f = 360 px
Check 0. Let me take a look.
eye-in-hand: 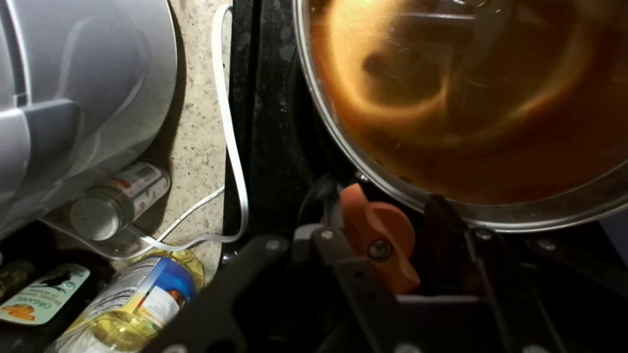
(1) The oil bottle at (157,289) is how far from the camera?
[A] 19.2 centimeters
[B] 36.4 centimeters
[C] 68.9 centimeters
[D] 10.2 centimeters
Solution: B
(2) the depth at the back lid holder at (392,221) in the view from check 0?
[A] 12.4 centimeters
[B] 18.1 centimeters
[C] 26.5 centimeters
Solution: B
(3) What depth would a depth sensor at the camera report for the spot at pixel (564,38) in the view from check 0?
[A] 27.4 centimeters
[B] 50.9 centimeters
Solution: A
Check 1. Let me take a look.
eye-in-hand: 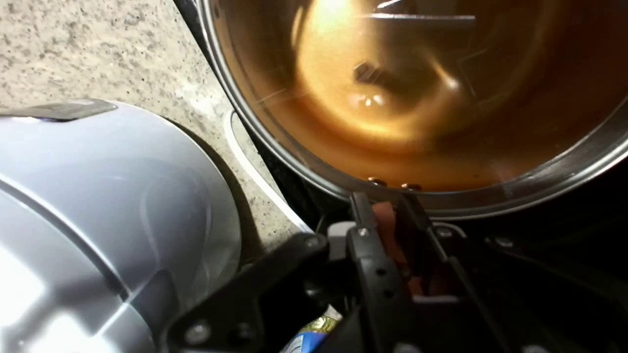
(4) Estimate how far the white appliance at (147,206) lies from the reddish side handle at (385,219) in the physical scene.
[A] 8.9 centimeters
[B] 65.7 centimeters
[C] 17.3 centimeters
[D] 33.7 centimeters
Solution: C
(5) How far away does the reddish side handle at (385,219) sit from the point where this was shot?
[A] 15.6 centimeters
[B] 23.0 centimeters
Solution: A
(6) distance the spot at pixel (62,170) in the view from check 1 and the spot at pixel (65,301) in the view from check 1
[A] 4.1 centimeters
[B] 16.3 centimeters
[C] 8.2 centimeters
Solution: C
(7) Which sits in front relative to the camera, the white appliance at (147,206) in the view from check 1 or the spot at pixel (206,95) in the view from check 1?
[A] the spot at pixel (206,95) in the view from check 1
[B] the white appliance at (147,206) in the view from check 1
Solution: B
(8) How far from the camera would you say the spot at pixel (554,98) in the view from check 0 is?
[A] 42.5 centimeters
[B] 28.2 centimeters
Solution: B
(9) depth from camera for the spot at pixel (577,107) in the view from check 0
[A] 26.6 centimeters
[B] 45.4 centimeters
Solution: A
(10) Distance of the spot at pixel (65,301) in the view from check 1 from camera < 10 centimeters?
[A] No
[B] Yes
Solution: A
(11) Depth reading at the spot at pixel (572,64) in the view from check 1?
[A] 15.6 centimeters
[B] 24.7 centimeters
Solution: B
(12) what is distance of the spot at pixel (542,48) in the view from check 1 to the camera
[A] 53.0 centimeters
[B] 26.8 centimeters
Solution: B
